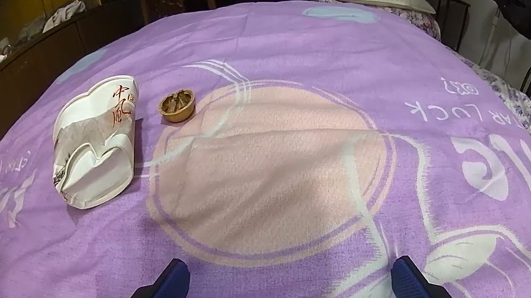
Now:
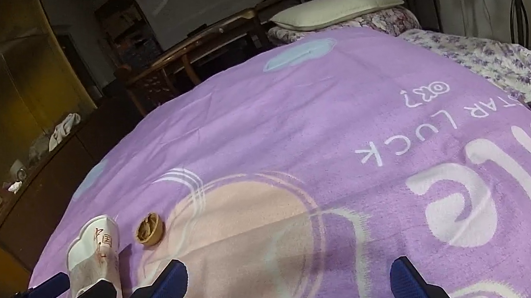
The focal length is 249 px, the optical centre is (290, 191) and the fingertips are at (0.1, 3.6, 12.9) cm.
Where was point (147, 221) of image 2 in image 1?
[174, 98]
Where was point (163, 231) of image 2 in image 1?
[193, 112]
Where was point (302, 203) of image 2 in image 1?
[364, 122]
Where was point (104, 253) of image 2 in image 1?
[129, 110]
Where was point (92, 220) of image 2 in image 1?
[113, 78]
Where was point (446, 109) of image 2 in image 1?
[476, 105]
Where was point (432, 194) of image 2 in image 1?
[466, 156]
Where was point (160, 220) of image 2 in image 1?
[194, 99]
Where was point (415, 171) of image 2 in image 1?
[453, 135]
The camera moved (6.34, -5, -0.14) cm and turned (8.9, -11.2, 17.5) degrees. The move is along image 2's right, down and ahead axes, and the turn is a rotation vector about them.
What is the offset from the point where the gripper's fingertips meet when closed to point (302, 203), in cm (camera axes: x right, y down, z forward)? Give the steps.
In image 1: (364, 122)
Lens distortion: small
Corrected for the turn = (364, 122) rotated by (-8.9, 11.2, -17.5) degrees = (396, 131)
Shift in x = 396 - 302 = 94 px
Pixels from centre = 396 - 290 = 106 px
Depth = (focal length × move right - pixels from centre × move ahead) / shift = (249 × 6.34 - 106 × (-0.14)) / 94 = (1578.66 - (-14.84)) / 94 = 1593.5 / 94 = 17.0 cm
Right of the camera = (x - centre x) × depth / focal length = (302 - 290) × 17.0 / 249 = 0.8 cm
Down from the camera = (y - centre y) × depth / focal length = (203 - 191) × 17.0 / 249 = 0.8 cm
From the fingertips = (right, down, depth) - fingertips = (0.8, 0.8, 17.0) - (0.1, 3.6, 12.9) = (0.7, -2.8, 4.1) cm
Would the fingertips close on that exact spot? no
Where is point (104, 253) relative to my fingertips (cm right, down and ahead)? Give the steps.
In image 1: (129, 110)
Lens distortion: too large to triangulate
Depth ≈ 15.6 cm
Right of the camera ≈ -15.1 cm
Down from the camera ≈ 5.1 cm
From the fingertips = (right, down, depth) - fingertips = (-15.1, 5.1, 15.6) - (0.1, 3.6, 12.9) = (-15.2, 1.5, 2.7) cm
Would the fingertips close on that exact spot? no
